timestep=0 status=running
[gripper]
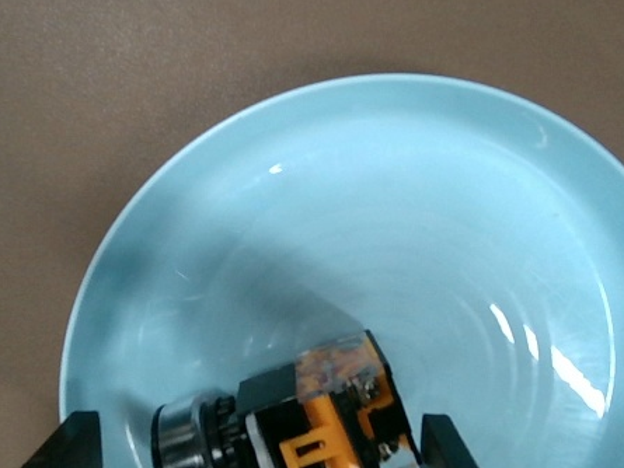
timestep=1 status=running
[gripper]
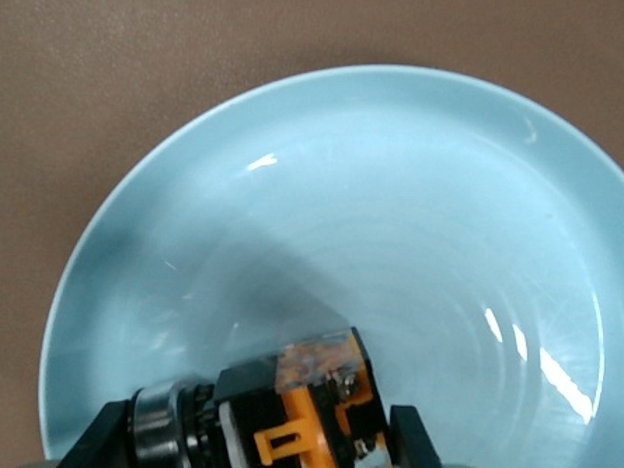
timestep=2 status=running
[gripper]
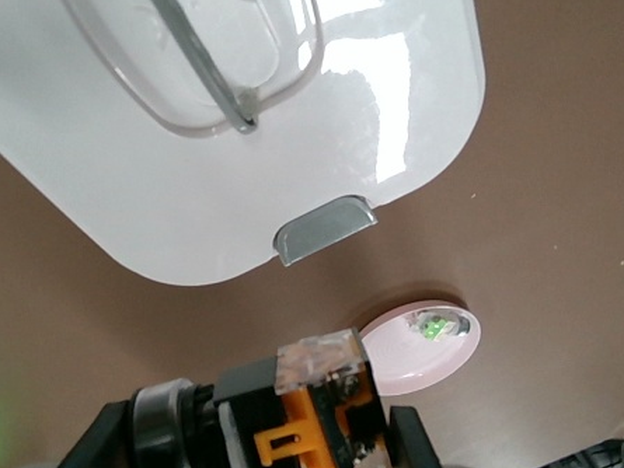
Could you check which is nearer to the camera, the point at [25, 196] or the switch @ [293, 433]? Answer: The switch @ [293, 433], it seems.
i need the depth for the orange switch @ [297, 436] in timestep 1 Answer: About 133mm from the camera.
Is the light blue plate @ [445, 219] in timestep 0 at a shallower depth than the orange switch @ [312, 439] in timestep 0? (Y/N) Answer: N.
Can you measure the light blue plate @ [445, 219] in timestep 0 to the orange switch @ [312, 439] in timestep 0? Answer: Straight line: 76mm.
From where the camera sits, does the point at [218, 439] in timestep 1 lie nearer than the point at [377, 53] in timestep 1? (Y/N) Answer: Y.
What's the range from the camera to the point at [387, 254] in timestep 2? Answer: It's roughly 595mm from the lens.
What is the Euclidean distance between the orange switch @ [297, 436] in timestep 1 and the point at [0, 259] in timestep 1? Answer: About 104mm.
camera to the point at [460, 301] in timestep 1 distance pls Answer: 167mm.
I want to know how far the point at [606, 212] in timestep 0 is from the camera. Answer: About 161mm from the camera.
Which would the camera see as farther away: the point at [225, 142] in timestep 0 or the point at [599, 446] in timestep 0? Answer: The point at [599, 446] in timestep 0 is the more distant one.
